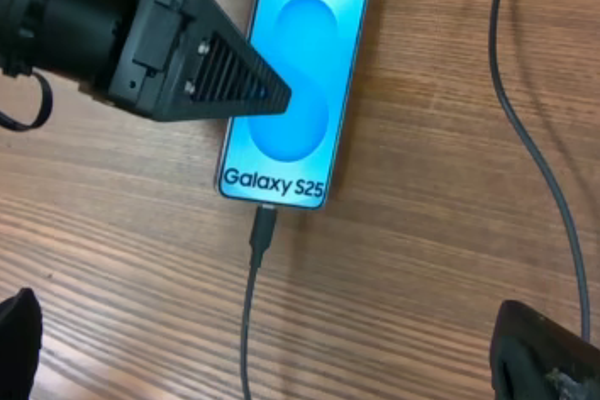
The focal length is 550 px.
The forward distance from the fingertips along the gripper's pointing direction to the phone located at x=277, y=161 is 20.1 cm.
For the fingers to line up with the phone, the hand should shift 0.5 cm to the right.
